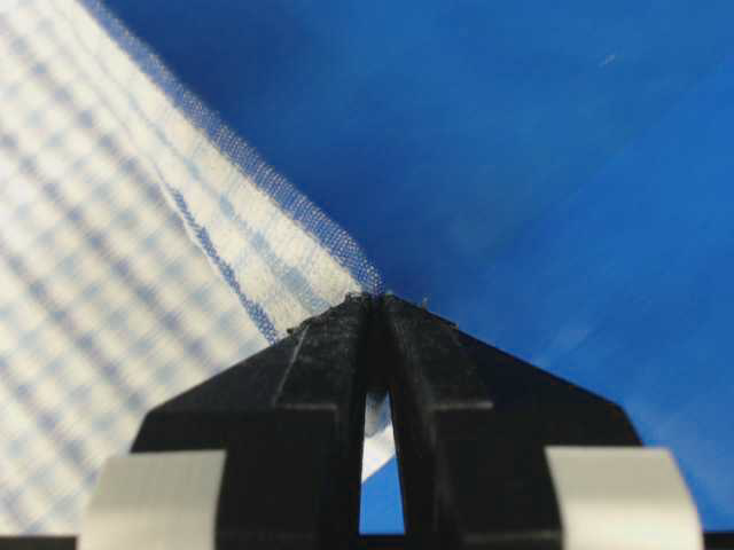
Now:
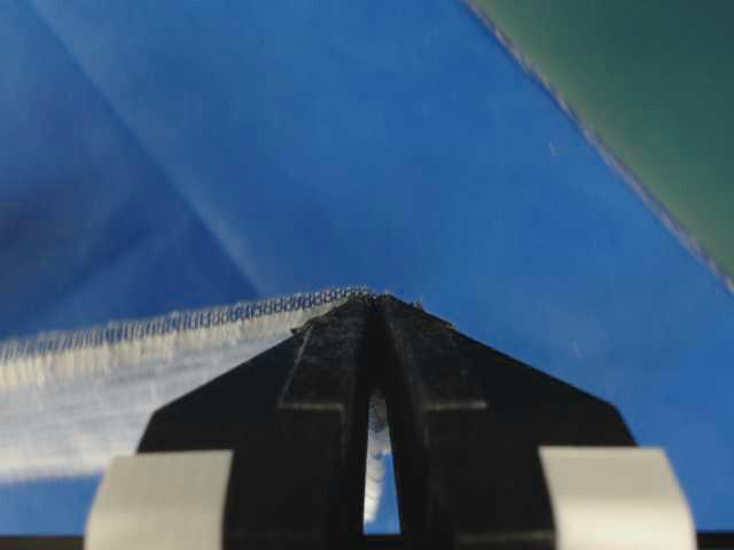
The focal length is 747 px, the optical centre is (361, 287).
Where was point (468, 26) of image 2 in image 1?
out of view
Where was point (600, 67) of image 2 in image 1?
out of view
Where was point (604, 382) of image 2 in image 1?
[665, 90]
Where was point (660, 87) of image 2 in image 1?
out of view
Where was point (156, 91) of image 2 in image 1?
out of view
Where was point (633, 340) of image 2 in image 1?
[699, 42]
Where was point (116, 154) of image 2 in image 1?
out of view
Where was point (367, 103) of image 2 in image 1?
out of view
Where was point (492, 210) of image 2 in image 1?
out of view
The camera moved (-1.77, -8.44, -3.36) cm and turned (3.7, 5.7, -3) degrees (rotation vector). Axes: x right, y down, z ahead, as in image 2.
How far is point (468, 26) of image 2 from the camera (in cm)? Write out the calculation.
In image 1: out of view, so can't triangulate
Depth ≈ 34.9 cm
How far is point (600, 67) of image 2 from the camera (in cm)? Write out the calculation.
In image 1: out of view, so can't triangulate
Depth ≈ 34.1 cm
